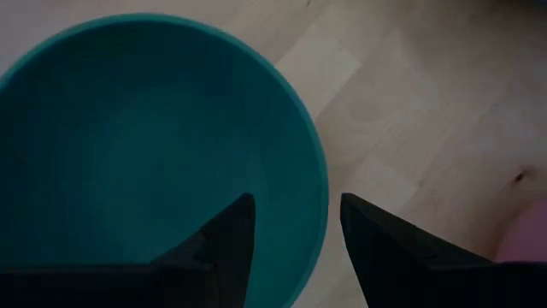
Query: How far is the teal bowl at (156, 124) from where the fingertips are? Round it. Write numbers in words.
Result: Eleven centimetres
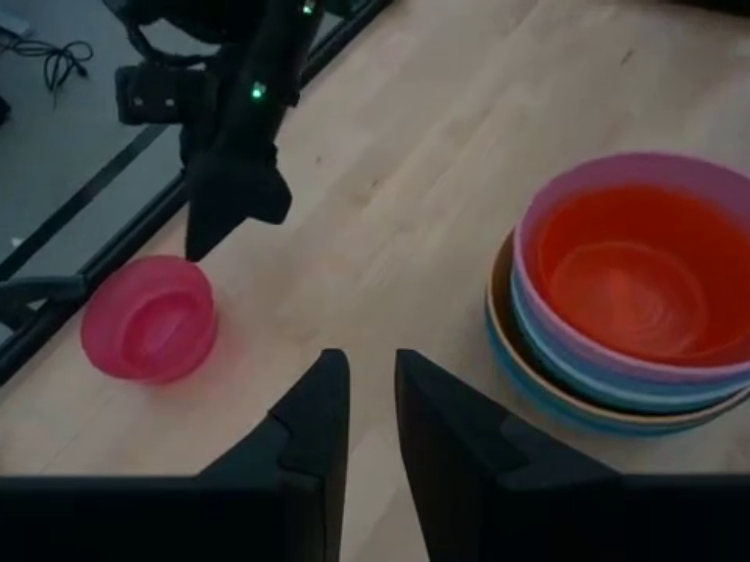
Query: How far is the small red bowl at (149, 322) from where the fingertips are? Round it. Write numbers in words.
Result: Forty-one centimetres
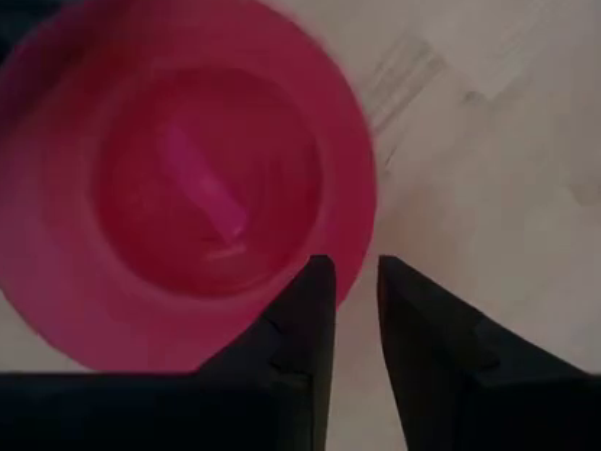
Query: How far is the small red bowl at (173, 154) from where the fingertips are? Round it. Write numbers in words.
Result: Ten centimetres
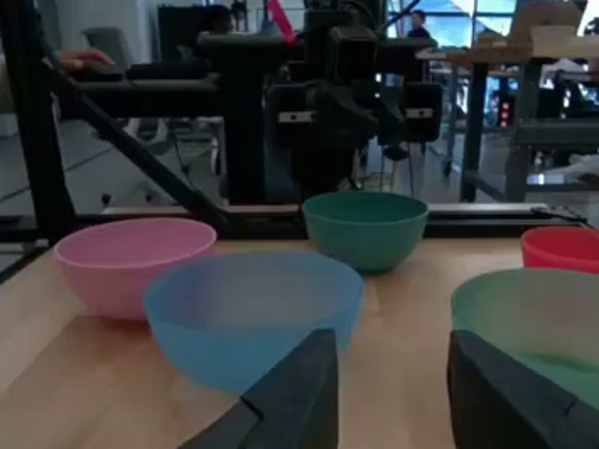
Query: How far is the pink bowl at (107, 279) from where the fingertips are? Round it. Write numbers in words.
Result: Forty-one centimetres
